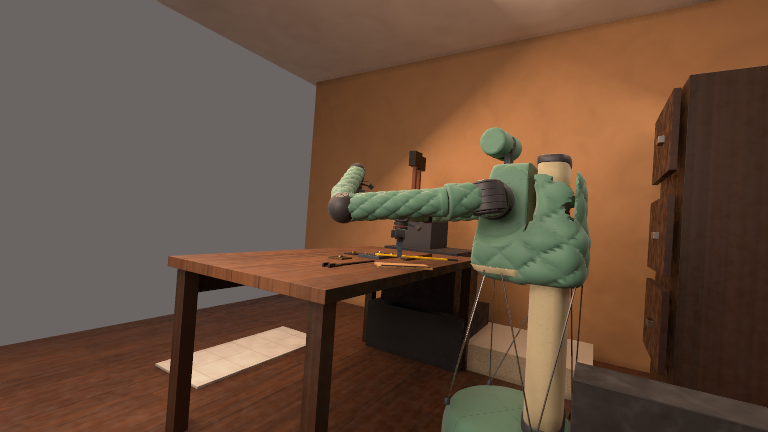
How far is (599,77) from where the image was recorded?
2755 millimetres

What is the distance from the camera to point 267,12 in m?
2.929

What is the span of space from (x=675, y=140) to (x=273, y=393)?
2.579 m

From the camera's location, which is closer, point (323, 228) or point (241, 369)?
point (241, 369)

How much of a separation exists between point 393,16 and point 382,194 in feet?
7.386

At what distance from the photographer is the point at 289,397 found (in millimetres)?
1833

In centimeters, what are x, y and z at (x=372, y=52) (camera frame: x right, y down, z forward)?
(-11.7, -166.8, 350.2)

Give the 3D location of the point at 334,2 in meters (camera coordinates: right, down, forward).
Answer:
(-0.394, -1.698, 2.730)

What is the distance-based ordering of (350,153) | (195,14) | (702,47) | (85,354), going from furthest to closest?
(350,153)
(195,14)
(702,47)
(85,354)

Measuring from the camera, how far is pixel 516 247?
50.26 inches

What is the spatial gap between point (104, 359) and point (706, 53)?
4503mm

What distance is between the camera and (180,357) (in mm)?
1467

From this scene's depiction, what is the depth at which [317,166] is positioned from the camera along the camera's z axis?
430.4 centimetres

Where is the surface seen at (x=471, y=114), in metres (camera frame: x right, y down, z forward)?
(0.840, -0.974, 3.295)

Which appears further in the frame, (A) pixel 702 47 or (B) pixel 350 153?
(B) pixel 350 153

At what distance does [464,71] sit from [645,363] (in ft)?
9.389

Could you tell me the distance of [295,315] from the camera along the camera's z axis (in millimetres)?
3330

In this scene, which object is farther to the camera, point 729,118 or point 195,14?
point 195,14

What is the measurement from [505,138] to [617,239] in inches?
73.41

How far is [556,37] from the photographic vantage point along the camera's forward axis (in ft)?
9.629

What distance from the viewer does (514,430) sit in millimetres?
1297

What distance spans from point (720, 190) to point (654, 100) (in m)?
1.169

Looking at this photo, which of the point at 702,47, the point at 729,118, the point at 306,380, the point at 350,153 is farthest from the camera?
the point at 350,153
